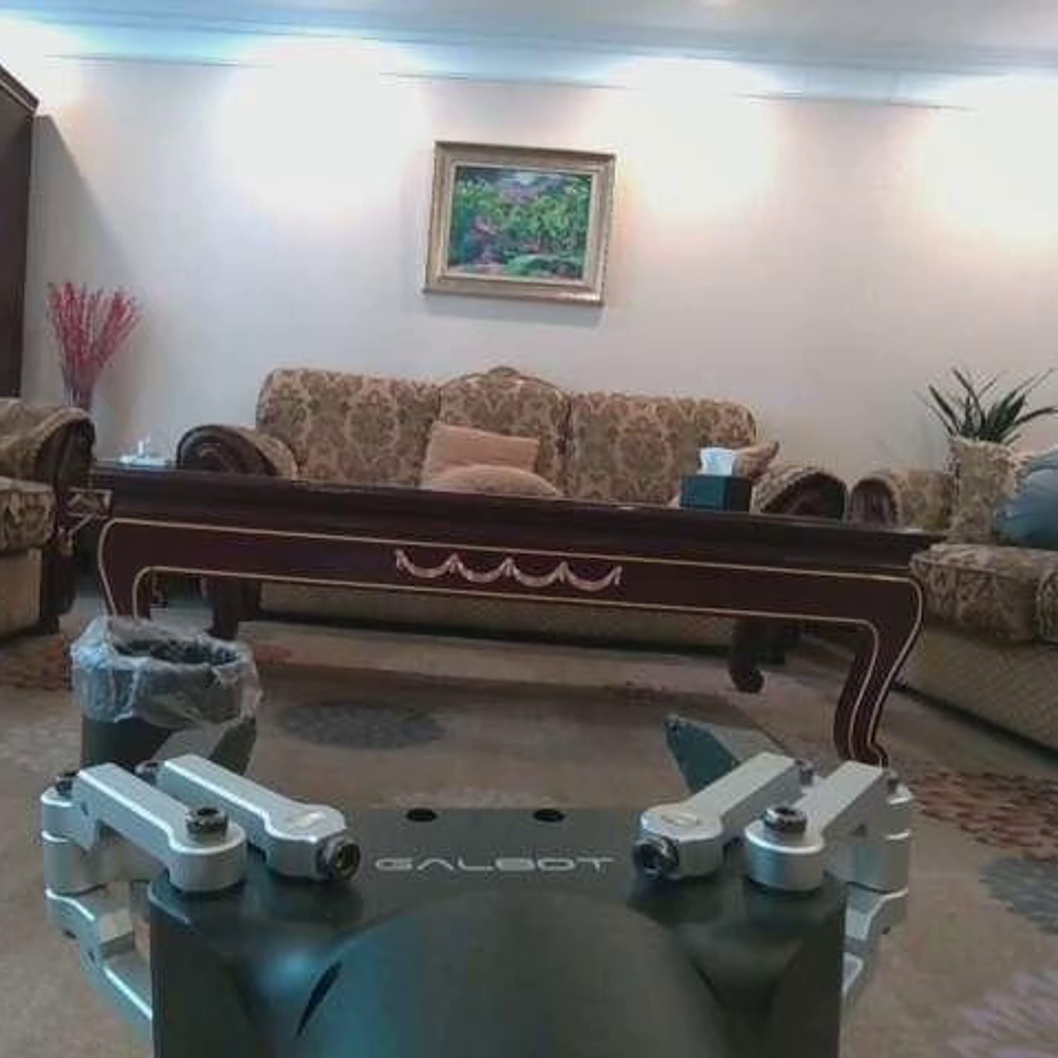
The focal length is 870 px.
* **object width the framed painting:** 0.79 metres
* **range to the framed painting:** 3.80 metres
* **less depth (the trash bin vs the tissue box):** The trash bin
